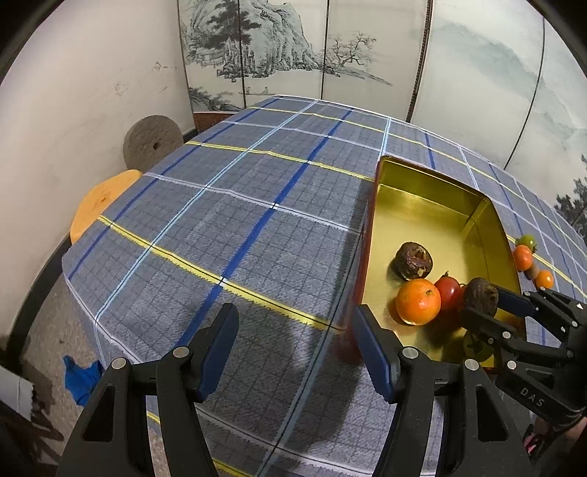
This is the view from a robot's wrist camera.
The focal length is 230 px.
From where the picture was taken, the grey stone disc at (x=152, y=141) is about one thousand one hundred forty-five millimetres away.
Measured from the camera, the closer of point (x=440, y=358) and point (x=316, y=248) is point (x=440, y=358).
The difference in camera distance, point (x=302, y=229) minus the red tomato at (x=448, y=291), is seventy-five millimetres.
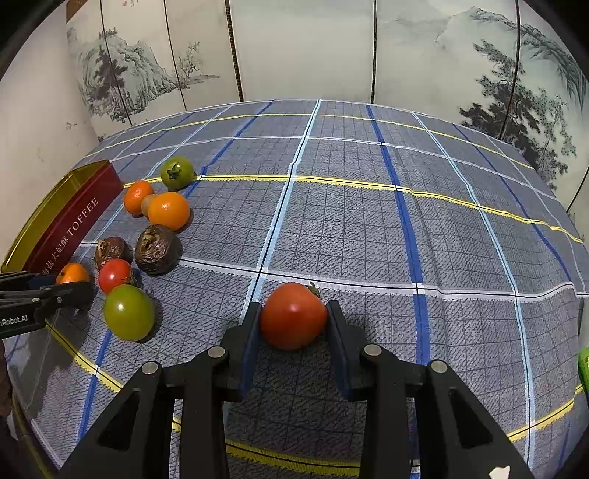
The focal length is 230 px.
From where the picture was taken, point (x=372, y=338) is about one hundred fifteen millimetres away.
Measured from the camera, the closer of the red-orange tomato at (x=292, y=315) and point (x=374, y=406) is point (x=374, y=406).
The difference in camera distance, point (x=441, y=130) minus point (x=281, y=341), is two hundred fifteen millimetres.
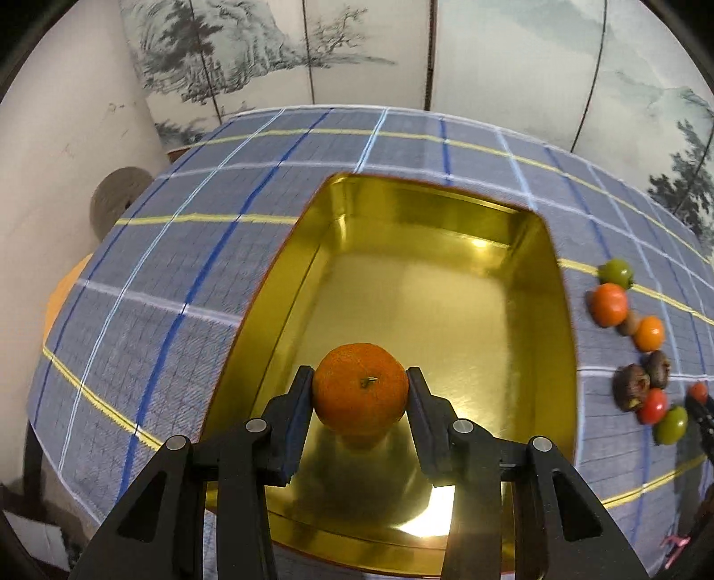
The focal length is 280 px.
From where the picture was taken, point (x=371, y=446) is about one hundred forty-two millimetres away.
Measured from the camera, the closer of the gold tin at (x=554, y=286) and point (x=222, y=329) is the gold tin at (x=554, y=286).
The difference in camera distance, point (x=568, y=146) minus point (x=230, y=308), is three hundred seventy-nine millimetres.
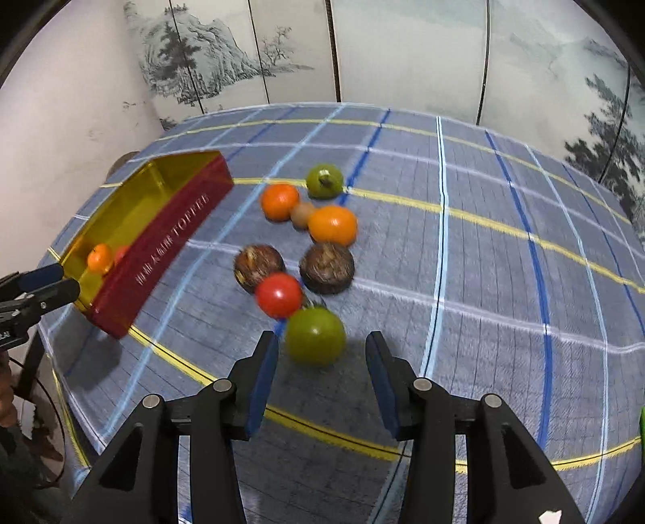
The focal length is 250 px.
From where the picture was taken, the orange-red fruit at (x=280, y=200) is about two hundred fifteen millimetres away.
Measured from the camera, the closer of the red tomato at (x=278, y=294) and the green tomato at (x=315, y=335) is the green tomato.
